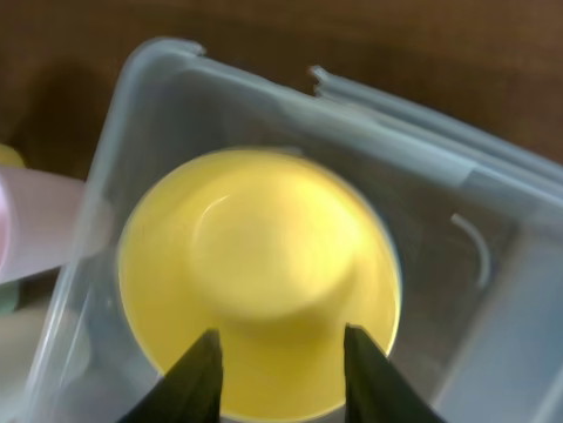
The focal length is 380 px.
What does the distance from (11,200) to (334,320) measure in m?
0.18

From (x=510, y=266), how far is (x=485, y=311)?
27 mm

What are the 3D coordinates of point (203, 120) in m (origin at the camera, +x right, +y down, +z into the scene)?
(-0.042, -0.048, 0.201)

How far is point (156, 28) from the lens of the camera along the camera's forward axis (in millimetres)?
266

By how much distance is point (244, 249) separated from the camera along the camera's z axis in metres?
0.17

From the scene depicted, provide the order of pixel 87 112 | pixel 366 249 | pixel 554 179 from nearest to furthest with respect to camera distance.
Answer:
pixel 366 249 → pixel 554 179 → pixel 87 112

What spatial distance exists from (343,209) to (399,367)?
0.12 metres

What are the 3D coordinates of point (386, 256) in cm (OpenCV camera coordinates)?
(4.0, 1.7, 14.7)

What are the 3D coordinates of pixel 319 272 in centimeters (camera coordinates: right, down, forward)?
(1.6, 2.5, 16.0)

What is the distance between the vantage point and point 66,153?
300mm

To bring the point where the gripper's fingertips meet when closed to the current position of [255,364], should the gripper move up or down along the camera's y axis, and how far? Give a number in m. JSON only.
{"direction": "down", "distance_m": 0.036}

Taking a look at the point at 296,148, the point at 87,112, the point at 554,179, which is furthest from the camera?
the point at 87,112

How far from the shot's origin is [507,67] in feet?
0.63

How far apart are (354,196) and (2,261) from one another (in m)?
0.20

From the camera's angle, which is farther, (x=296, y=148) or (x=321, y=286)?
(x=296, y=148)

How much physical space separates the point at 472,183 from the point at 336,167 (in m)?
0.07

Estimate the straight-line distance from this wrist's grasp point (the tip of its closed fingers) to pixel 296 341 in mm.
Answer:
77

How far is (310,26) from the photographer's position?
22.7 centimetres

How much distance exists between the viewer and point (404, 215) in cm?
21.1

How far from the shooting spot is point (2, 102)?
1.069 ft

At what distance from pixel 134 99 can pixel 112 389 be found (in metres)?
0.18

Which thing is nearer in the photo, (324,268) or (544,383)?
(324,268)

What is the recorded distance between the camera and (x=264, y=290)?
0.555ft

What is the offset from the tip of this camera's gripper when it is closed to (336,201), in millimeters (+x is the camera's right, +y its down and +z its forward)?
(24, -38, 58)

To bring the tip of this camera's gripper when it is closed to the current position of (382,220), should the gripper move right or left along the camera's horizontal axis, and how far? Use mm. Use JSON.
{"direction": "right", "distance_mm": 59}

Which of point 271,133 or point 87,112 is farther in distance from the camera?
point 87,112

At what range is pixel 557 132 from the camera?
0.18 meters
